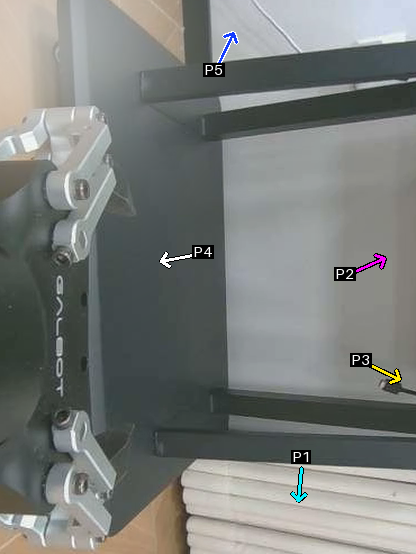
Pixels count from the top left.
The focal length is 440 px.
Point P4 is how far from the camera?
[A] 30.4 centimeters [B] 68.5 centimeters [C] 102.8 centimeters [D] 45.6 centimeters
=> B
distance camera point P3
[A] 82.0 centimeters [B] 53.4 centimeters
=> A
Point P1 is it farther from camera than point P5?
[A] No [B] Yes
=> A
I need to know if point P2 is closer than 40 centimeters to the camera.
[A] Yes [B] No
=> B
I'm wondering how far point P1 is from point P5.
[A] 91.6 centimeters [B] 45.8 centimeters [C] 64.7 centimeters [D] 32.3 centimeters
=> A
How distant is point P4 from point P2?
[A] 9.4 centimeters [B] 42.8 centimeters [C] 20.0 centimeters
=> B
